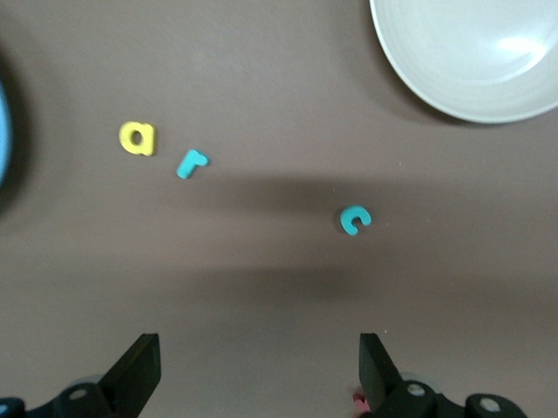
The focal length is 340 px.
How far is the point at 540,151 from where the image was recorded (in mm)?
285

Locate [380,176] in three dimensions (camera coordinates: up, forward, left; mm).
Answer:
(31, 285, -83)

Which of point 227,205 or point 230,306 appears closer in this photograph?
point 227,205

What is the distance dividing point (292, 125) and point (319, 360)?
22.4 centimetres

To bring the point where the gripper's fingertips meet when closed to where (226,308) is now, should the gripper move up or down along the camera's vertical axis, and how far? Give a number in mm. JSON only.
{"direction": "down", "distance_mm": 26}

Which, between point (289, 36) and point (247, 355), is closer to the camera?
point (289, 36)

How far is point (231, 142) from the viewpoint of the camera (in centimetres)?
27.3

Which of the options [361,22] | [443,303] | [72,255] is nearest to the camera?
[361,22]

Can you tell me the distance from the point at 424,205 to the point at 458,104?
8.6 centimetres

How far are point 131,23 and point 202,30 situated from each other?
53 millimetres

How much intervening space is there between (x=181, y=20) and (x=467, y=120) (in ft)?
0.784

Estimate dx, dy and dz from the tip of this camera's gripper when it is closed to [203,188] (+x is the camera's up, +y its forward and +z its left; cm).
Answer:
(8.3, 11.8, 5.5)

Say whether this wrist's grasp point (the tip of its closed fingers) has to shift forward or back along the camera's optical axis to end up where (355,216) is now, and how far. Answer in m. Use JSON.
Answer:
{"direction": "forward", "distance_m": 0.123}

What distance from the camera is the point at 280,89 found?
0.264 m

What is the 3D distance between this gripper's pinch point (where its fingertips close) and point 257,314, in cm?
15.4

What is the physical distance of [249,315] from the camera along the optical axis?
314mm

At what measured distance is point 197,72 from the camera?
25.9 cm

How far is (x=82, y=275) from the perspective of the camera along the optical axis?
29.7 cm

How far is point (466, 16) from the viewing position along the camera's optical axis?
0.251 metres

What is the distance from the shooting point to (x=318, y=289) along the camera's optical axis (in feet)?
1.017

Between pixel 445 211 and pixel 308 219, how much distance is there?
0.399ft

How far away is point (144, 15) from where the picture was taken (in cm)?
24.7

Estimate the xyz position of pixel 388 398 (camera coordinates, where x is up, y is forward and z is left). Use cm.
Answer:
(-5.6, 10.2, -3.2)

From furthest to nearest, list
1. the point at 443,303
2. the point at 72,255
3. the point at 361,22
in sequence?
the point at 443,303 → the point at 72,255 → the point at 361,22

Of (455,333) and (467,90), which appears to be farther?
(455,333)

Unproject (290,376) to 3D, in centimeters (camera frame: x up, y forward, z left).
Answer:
(-16.2, 33.3, -0.9)

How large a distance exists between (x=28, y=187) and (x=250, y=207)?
183 millimetres
